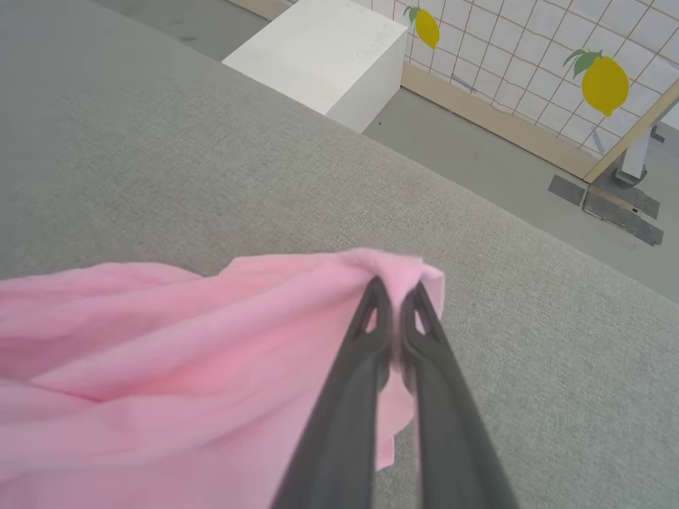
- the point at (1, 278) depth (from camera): 0.249 metres
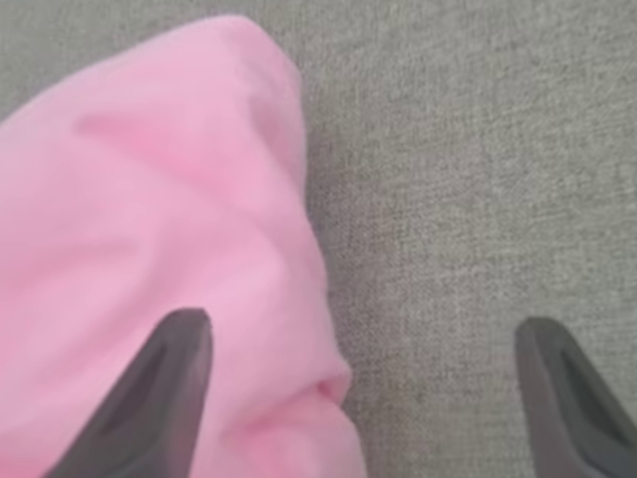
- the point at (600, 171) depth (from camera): 0.140 metres
